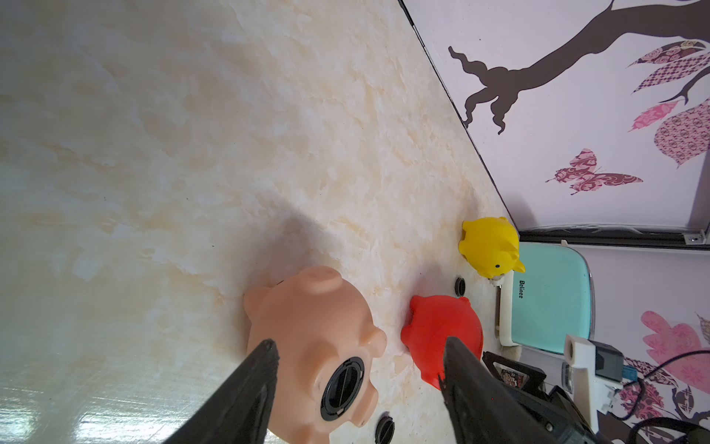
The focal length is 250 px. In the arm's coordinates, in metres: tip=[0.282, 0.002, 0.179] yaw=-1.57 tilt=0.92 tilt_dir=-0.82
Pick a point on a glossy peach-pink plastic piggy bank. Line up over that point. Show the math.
Glossy peach-pink plastic piggy bank: pixel (311, 313)
Spot straight below the gripper: (224, 290)
Gap right in the picture ~ 0.033 m
Gap up in the picture ~ -0.008 m
Picture right, in the arm's axes = (cos(yaw), sin(yaw)) = (cos(-1.57), sin(-1.57)) = (0.001, -1.000)
Picture up, in the arm's axes = (-sin(yaw), cos(yaw)) = (1.000, 0.001)
Move = gap right * picture right + gap up * picture up = 0.033 * (0.001, -1.000) + (-0.008) * (1.000, 0.001) = (-0.008, -0.033) m
Goal = tip + move = (0.282, 0.002) + (-0.008, -0.033) = (0.274, -0.031) m
Length of the move = sqrt((-0.008)**2 + (-0.033)**2) = 0.034 m
Already lined up (within 0.02 m)? 0.034 >= 0.02, so no
